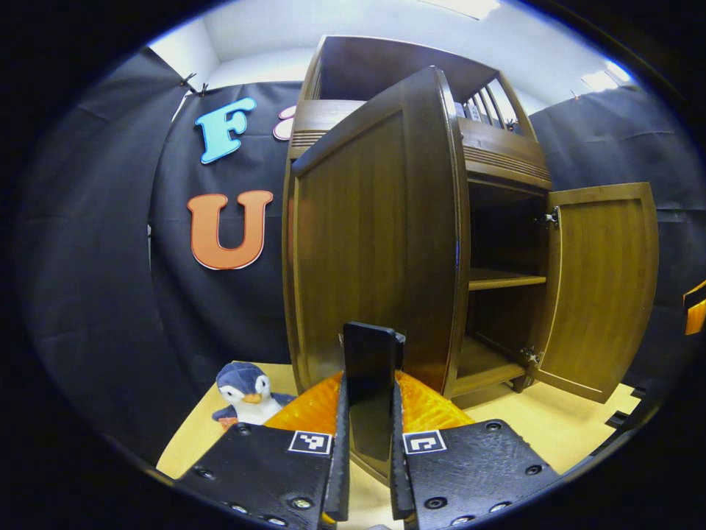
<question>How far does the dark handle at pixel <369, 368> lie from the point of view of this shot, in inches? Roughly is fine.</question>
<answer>4</answer>
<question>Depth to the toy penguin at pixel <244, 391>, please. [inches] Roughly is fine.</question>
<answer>12</answer>
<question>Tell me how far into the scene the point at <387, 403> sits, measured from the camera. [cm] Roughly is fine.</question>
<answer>10</answer>
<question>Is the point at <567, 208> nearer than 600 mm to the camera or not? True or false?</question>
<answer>True.</answer>
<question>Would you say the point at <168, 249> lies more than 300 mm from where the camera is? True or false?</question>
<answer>True.</answer>
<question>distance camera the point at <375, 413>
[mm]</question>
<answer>108</answer>
